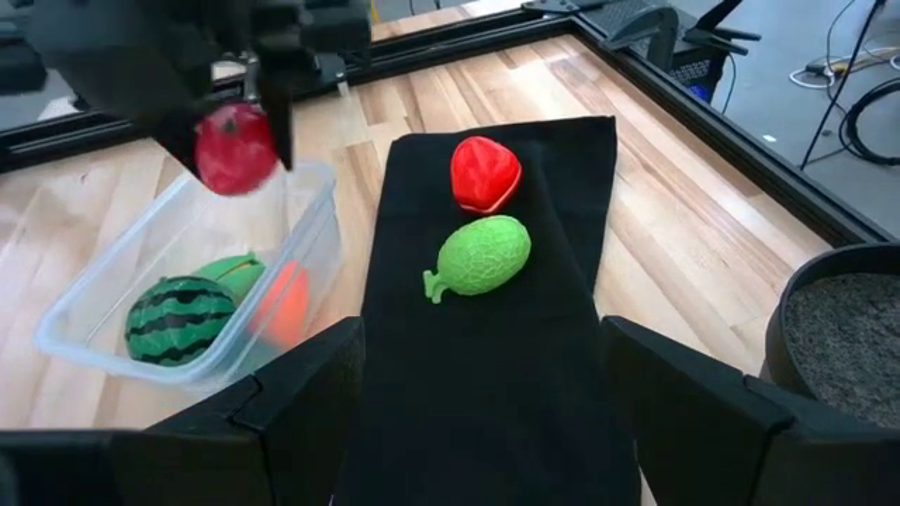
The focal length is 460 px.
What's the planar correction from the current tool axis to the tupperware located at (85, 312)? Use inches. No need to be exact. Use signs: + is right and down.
[-9, 3]
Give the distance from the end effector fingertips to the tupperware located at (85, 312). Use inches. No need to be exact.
11
